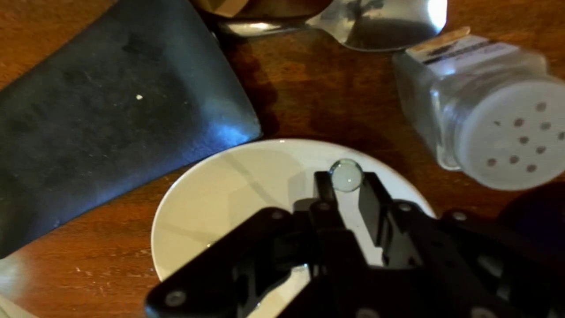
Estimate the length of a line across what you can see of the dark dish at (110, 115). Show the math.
Real span ≈ 10.4 cm
Edges: (62, 47), (130, 190)
Apparent span = √((130 − 62)² + (190 − 47)²) = 158 px
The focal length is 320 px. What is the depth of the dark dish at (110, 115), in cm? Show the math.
Distance = focal length × real span / apparent span = 320 × 10.4 / 158 = 21.1 cm
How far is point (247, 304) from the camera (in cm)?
10.1
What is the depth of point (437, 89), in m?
0.127
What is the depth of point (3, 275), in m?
0.333
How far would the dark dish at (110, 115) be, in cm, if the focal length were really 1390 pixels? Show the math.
Distance = focal length × real span / apparent span = 1390 × 10.4 / 158 = 91.5 cm
